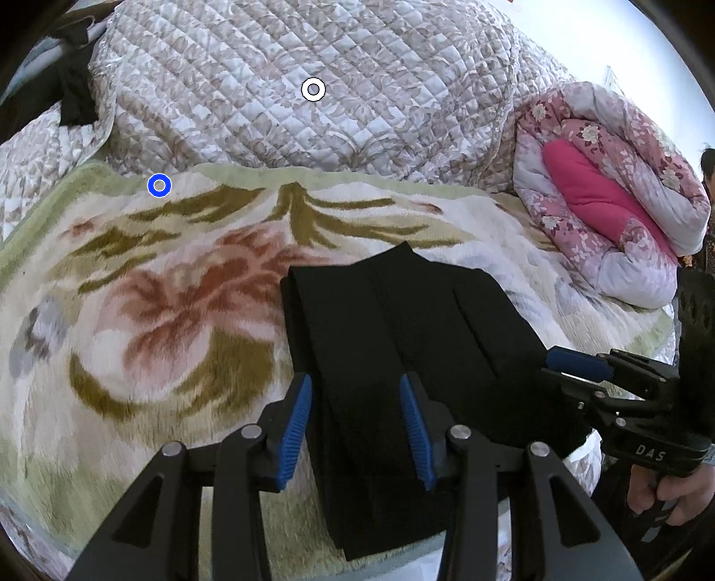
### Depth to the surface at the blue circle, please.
259mm

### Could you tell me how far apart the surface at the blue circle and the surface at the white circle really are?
291mm

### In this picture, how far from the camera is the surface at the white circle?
352mm

